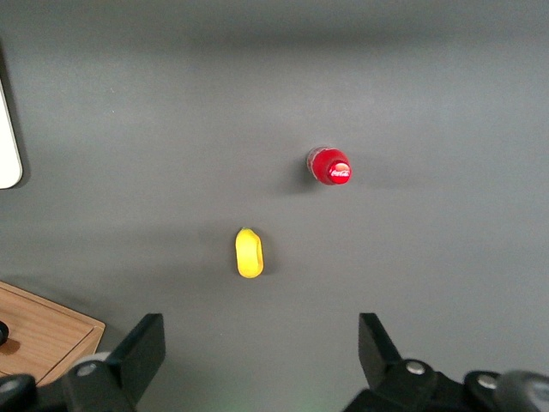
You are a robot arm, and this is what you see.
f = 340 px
how far apart the point at (235, 397) and the point at (393, 130)
Measure in cm. Tell me briefly. It's about 58.1 centimeters.
Can you see whether the point at (393, 130) or the point at (257, 384) is farther from the camera? Tell me briefly. I think the point at (257, 384).
Tell me the distance between the camera and the point at (86, 271). Measure in cm. Tell me briefly. Close to 60.6 centimeters.
In this picture, how far from the camera is the point at (139, 261)? Measure in cm. Tell me briefly. Depth: 60.4 centimeters.
